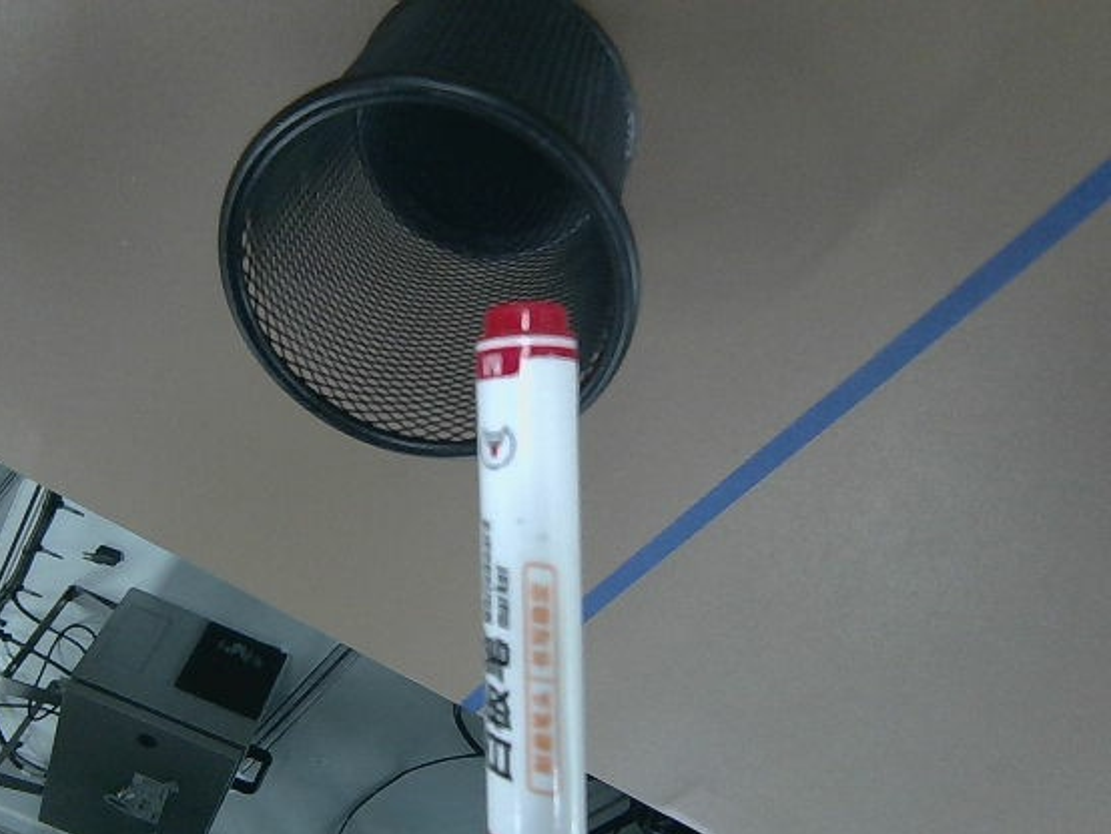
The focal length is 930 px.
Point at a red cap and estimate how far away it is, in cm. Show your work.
Location: (520, 315)
Edge pixels: (485, 320), (568, 318)
Size in pixels = √((568 - 485)² + (320 - 318)²) = 83 px
True size ≈ 1.1 cm
Distance = focal length × true size / size in pixels = 930 × 1.1 / 83 = 12.3 cm
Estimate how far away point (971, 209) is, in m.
0.267
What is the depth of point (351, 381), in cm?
23.5
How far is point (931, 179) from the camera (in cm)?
26.4
